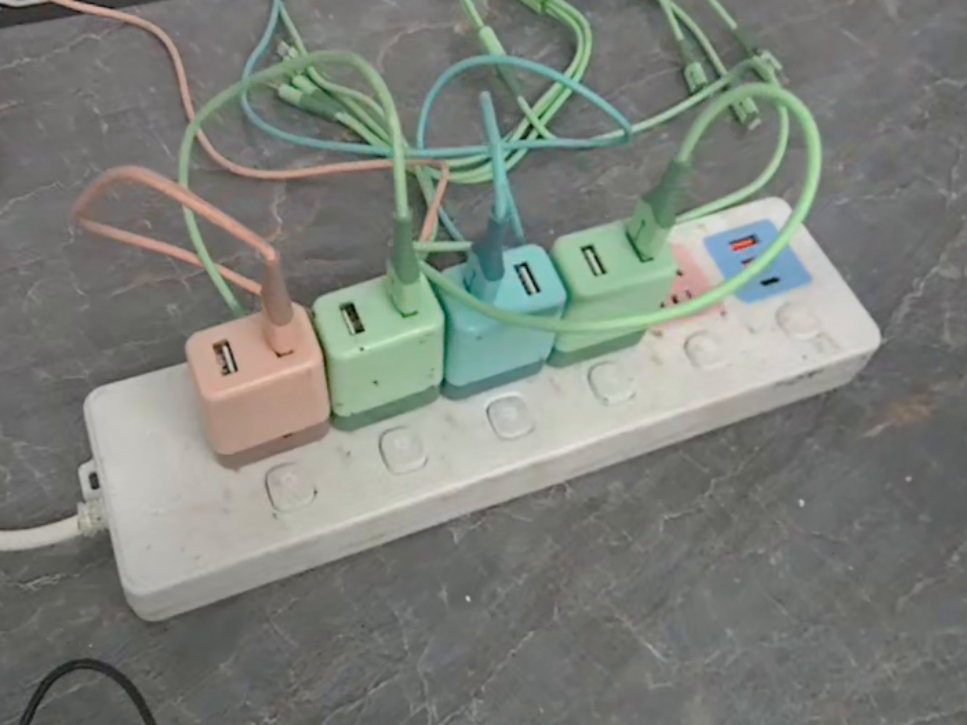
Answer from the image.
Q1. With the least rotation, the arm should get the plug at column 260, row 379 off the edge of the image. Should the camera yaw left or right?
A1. Right.

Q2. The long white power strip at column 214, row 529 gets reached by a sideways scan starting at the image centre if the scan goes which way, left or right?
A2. Left.

